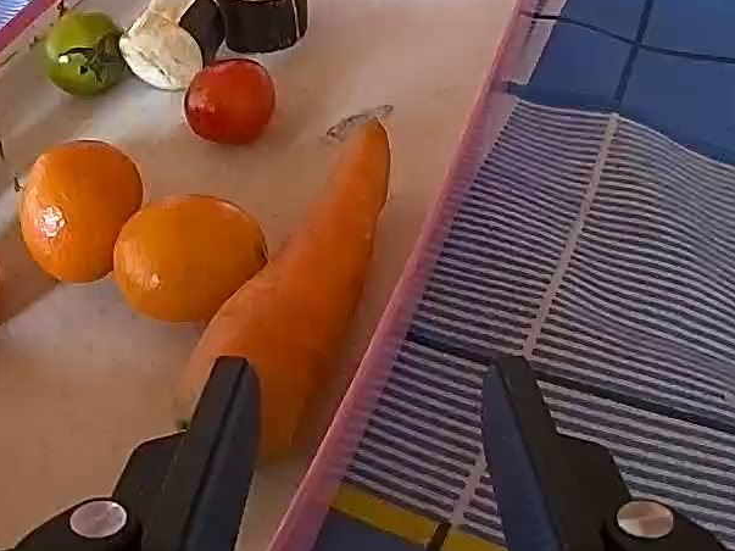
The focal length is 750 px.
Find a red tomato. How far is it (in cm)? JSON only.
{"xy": [228, 100], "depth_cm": 23.5}
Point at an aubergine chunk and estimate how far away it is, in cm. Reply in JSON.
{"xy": [261, 1], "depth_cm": 26.2}
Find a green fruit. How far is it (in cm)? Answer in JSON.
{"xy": [82, 54], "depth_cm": 25.1}
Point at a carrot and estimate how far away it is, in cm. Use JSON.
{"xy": [307, 288], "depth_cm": 17.2}
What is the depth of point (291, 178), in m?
0.231
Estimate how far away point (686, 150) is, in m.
0.234
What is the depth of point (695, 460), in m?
0.156
